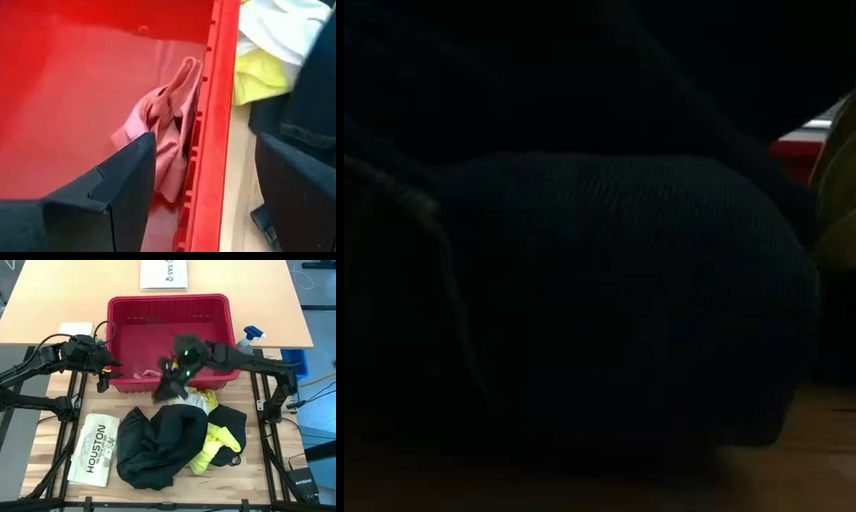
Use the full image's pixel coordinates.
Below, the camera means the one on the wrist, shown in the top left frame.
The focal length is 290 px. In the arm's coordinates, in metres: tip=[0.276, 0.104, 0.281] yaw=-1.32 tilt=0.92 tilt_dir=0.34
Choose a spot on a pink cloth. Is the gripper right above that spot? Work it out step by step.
Pink cloth: at (164, 117)
Going straight down, the gripper lands at: (212, 203)
Gap right in the image ≈ -0.049 m
Gap up in the image ≈ 0.113 m
Image right, in the arm's axes = (cos(yaw), sin(yaw)) = (cos(-1.32), sin(-1.32)) = (0.248, -0.969)
Image up, in the arm's axes = (-sin(yaw), cos(yaw)) = (0.969, 0.248)
Move = gap right * image right + gap up * image up = -0.049 * (0.248, -0.969) + 0.113 * (0.969, 0.248) = (0.097, 0.076) m
Goal = tip + move = (0.276, 0.104) + (0.097, 0.076) = (0.373, 0.180) m
Distance to move = sqrt(0.097^2 + 0.076^2) = 0.123 m
Lined up (within 0.02 m)? 0.123 >= 0.02, so no
